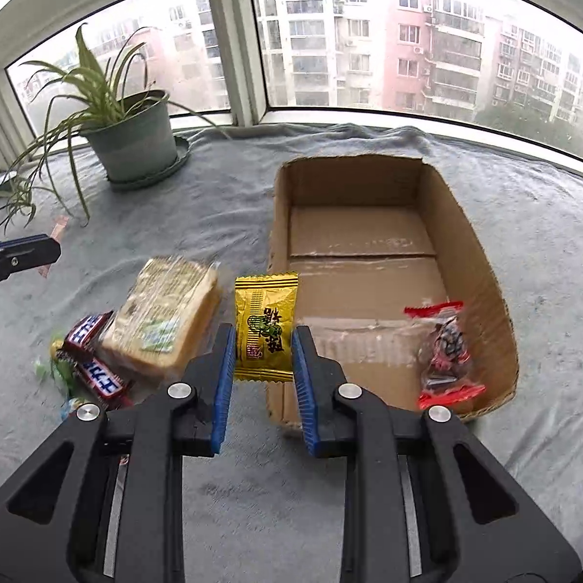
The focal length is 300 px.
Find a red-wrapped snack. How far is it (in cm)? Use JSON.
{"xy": [446, 355], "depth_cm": 17.2}
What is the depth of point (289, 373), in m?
0.12
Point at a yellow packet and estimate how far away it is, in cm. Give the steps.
Position in the image: (266, 325)
Endpoints: (261, 381), (267, 274)
Size in pixels = sqrt((267 - 261)**2 + (381 - 274)**2) = 107 px
Real size ~ 4.6 cm
Distance from the camera = focal length * real size / size in pixels = 300 * 4.6 / 107 = 12.9 cm
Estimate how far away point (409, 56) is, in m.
0.36
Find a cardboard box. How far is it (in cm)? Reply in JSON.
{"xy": [497, 290], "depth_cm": 17.0}
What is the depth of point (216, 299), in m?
0.27
